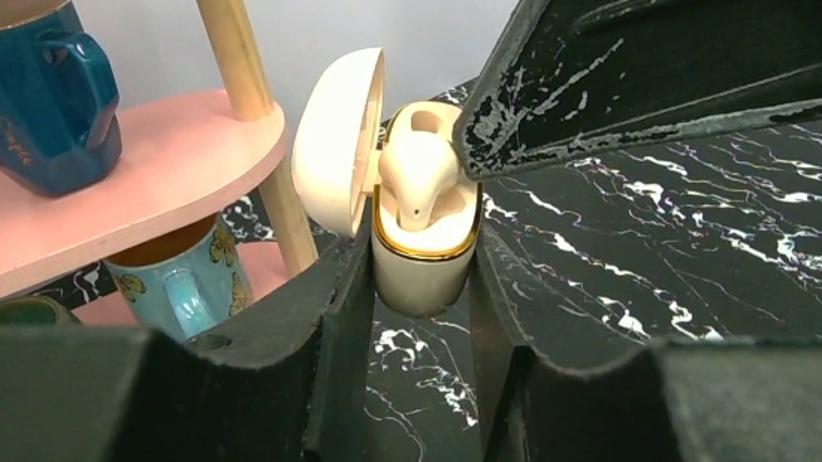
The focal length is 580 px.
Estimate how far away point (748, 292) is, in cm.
48.4
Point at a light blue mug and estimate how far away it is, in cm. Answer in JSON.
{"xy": [181, 281], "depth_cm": 38.3}
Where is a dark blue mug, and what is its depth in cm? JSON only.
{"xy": [32, 87], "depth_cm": 32.4}
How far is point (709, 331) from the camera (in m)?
0.456
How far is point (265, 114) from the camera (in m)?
0.433
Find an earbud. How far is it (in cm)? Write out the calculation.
Pixel: (417, 162)
Endpoints: (405, 133), (433, 206)
Size in pixels = sqrt((433 - 405)**2 + (206 - 133)**2) = 78 px
Actual size ~ 1.6 cm
Distance from the camera = focal length * actual size / size in pixels = 580 * 1.6 / 78 = 11.9 cm
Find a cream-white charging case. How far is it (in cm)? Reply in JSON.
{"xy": [420, 266], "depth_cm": 11.5}
